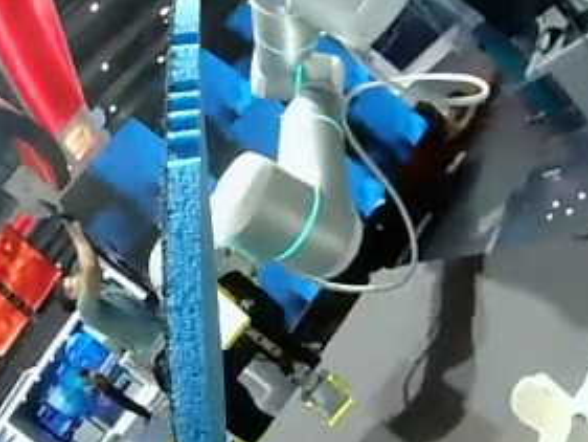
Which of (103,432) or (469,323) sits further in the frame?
(103,432)

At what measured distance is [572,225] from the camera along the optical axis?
5.623 feet

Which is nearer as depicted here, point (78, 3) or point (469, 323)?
point (469, 323)

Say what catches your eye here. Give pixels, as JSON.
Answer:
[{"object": "insole", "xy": [195, 306]}]

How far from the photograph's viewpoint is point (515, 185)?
2.391 metres

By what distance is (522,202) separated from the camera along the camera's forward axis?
7.265 ft

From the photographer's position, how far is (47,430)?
530.5cm

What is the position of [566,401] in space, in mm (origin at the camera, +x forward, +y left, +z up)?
(198, -156, -92)

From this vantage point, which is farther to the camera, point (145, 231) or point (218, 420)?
point (145, 231)

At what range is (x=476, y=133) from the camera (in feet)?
11.453

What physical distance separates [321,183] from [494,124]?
3286mm

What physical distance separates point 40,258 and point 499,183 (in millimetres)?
6088

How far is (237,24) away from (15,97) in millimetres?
3998

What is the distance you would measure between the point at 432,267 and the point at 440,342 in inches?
8.97

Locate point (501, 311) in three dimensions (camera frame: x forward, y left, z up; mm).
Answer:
(561, -292, -115)

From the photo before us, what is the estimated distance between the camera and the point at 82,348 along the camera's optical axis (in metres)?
5.601

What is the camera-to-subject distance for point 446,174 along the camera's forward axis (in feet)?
11.403

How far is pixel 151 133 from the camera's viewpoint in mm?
2262
